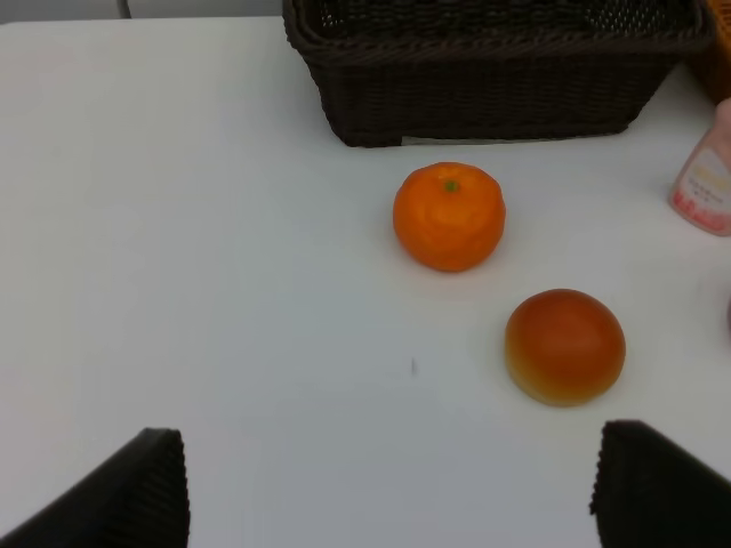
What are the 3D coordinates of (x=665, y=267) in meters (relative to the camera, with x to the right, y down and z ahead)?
(0.185, -0.007, 0.441)

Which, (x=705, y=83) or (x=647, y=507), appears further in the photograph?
(x=705, y=83)

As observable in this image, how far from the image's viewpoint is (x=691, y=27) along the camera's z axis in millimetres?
444

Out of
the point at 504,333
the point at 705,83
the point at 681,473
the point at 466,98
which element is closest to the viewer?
the point at 681,473

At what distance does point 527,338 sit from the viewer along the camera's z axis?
14.41 inches

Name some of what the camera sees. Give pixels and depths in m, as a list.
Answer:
- dark brown basket (490, 87): 0.457 m
- red-orange round fruit (567, 346): 0.355 m
- orange tangerine (450, 216): 0.411 m

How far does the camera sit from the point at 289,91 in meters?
0.538

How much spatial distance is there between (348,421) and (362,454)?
0.020 metres

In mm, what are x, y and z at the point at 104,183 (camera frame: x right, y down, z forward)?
(-182, -65, 474)

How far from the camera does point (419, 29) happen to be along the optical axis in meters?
0.577

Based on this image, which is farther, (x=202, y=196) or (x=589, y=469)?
(x=202, y=196)

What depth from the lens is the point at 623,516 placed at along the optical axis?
4.40 inches

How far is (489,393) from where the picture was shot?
0.386 metres

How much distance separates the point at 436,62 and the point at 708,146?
0.564 ft

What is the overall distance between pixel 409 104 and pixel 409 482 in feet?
0.816

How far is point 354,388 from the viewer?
0.385 metres

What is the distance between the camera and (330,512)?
1.128 ft

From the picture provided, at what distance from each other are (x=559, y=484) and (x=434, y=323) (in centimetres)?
11.3
